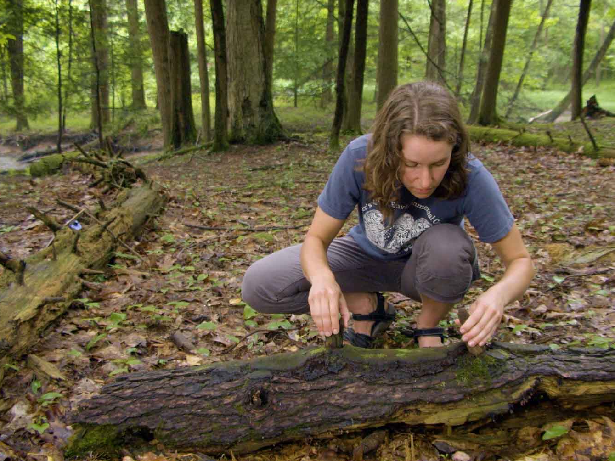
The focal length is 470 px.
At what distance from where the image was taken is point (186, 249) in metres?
4.38

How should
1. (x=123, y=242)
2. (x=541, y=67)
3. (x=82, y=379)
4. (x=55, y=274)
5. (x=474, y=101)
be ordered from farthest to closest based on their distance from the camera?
(x=541, y=67) > (x=474, y=101) > (x=123, y=242) > (x=55, y=274) > (x=82, y=379)

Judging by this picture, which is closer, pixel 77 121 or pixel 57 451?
pixel 57 451

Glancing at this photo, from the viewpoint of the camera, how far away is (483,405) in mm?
1808

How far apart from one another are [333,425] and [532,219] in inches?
147

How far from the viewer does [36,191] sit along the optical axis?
23.7 ft

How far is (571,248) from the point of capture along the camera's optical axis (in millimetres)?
3846

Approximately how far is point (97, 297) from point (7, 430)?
4.58 feet

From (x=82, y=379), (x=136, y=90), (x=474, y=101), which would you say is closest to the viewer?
(x=82, y=379)

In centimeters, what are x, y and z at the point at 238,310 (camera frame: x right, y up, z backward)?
(-48, -56, -328)

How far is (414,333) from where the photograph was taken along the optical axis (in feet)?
7.81

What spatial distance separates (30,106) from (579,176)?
11156mm

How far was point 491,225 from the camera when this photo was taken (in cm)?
202

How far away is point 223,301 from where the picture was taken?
11.2 feet

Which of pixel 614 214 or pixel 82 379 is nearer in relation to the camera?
pixel 82 379

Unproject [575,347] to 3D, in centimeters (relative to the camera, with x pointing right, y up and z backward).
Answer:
(119, -52, -200)

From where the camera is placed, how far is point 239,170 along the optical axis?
826 centimetres

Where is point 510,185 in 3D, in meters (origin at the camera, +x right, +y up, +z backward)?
(2.74, 0.60, -6.17)

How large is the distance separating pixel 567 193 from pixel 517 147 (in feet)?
12.4

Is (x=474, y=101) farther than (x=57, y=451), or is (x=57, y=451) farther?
(x=474, y=101)

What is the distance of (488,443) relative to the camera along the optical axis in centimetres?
182

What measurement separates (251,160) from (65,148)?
9722 mm

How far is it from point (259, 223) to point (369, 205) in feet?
9.96
